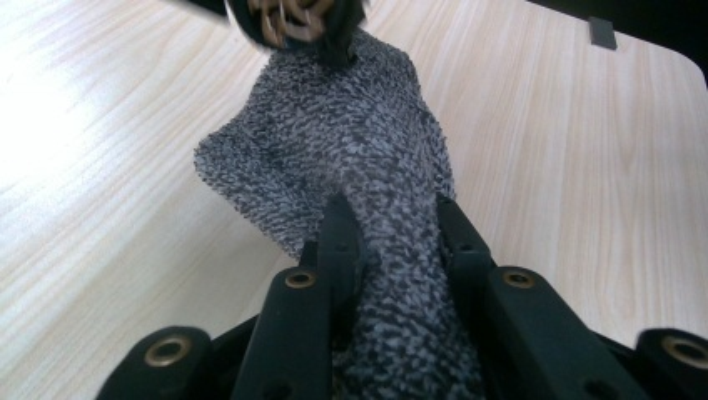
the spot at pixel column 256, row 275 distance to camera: 15.7 centimetres.
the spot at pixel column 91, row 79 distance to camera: 20.6 centimetres.
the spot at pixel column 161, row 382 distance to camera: 5.1 centimetres.
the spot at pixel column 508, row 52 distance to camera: 28.7 centimetres.
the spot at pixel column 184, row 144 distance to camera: 19.0 centimetres.
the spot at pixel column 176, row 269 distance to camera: 15.4 centimetres.
